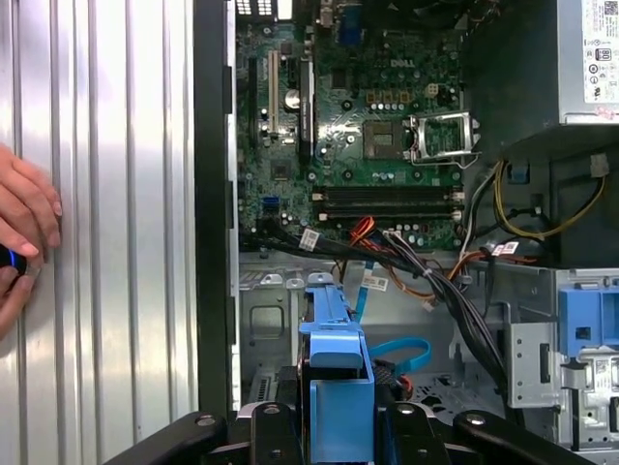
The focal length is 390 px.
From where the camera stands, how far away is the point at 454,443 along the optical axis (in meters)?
0.107

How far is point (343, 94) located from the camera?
0.410 metres

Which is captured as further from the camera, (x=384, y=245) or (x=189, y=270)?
(x=189, y=270)

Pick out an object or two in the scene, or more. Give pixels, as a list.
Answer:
- blue flat cable (419, 360)

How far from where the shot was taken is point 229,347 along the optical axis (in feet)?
0.824

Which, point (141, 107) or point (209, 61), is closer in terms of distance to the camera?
point (209, 61)

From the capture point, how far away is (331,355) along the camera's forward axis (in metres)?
0.122

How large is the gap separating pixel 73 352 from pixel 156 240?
150 millimetres

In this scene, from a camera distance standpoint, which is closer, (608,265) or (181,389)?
(608,265)

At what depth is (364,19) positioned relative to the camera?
37.8 cm

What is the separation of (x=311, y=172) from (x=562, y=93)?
0.742 ft

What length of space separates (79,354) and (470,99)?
0.504 m

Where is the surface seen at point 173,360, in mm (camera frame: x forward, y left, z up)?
(416, 145, -135)

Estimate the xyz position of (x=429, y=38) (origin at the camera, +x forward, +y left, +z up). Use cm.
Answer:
(41.1, -13.3, 21.4)

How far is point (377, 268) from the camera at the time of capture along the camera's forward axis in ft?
1.217

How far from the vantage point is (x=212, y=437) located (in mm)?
100

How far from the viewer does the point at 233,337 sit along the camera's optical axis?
0.252m

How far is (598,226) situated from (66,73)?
22.27 inches
